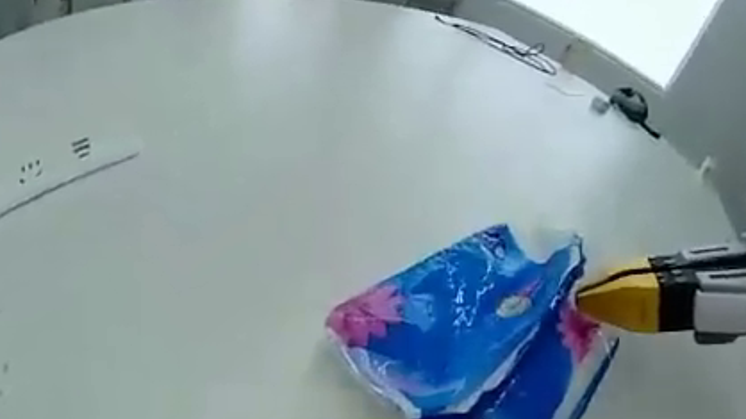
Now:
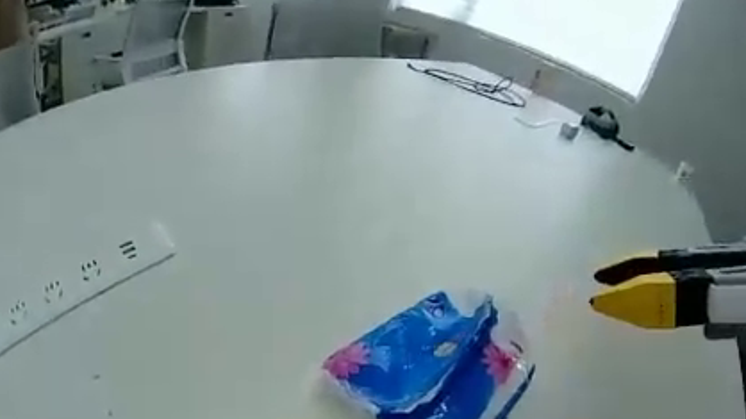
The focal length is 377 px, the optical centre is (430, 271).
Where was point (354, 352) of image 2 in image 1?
[377, 301]
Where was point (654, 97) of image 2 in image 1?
[683, 89]
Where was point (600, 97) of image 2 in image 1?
[628, 81]
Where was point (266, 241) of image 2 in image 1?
[263, 147]
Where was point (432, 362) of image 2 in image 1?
[497, 325]
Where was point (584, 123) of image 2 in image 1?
[613, 102]
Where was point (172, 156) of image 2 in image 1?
[165, 57]
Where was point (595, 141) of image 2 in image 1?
[623, 122]
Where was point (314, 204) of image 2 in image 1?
[331, 115]
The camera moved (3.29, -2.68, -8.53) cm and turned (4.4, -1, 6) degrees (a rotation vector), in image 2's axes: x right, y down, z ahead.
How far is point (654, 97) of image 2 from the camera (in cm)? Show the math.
Match in image 1: (683, 89)
Lens distortion: too large to triangulate
Depth by eye ≈ 157.7 cm
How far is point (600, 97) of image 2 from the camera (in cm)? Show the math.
Match in image 1: (628, 81)
Lens distortion: too large to triangulate
Depth by eye ≈ 174.7 cm
